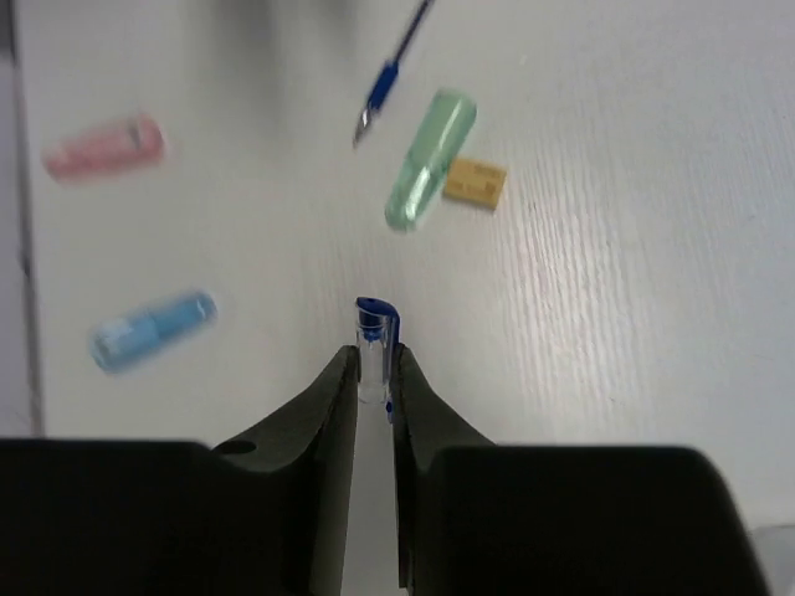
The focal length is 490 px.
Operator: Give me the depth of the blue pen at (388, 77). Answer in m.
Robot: 0.298 m.
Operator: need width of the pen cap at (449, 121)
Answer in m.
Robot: 0.025 m.
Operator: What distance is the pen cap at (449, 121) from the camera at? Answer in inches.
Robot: 11.1 in.
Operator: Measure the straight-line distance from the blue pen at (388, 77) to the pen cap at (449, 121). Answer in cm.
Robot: 5.1 cm.
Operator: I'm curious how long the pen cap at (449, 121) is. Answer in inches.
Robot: 3.5 in.
